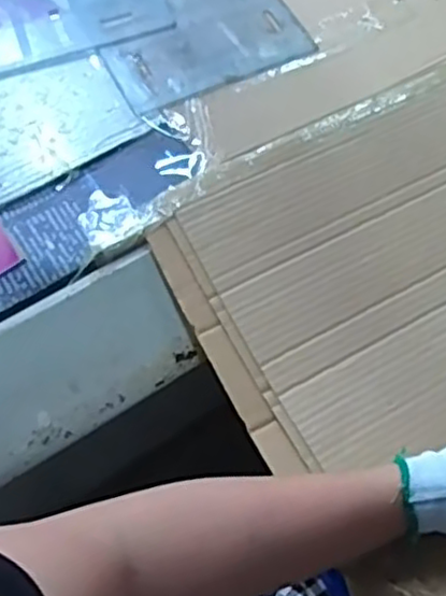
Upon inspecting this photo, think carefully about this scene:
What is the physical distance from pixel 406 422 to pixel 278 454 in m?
0.10

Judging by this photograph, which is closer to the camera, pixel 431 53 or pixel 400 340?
pixel 400 340

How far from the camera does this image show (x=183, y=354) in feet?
1.90

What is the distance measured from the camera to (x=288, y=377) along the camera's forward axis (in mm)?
539

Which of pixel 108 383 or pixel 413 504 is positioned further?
pixel 108 383

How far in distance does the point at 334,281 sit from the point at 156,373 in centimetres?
15.9

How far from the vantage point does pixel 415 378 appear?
0.53 metres

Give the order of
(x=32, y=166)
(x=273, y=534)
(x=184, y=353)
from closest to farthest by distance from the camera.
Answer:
(x=273, y=534), (x=184, y=353), (x=32, y=166)

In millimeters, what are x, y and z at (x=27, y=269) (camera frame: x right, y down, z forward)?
(-159, -24, 596)

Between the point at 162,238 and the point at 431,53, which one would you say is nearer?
the point at 162,238

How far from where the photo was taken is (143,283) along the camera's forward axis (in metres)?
0.58

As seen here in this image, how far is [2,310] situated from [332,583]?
33.3 centimetres

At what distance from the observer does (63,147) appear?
655mm

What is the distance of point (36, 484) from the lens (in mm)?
570

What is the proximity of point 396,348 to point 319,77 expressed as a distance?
28.5 cm

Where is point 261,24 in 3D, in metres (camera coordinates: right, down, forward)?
(0.039, -0.274, 0.702)

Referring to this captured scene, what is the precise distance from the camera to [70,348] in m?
0.57

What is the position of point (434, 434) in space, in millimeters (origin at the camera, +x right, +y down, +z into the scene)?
(151, 96, 508)

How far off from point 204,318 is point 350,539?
0.668ft

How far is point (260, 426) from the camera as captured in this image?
0.53 metres

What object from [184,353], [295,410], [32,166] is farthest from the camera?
[32,166]

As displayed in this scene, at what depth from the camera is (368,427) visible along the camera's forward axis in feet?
1.69

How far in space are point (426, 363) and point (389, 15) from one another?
38.5 centimetres
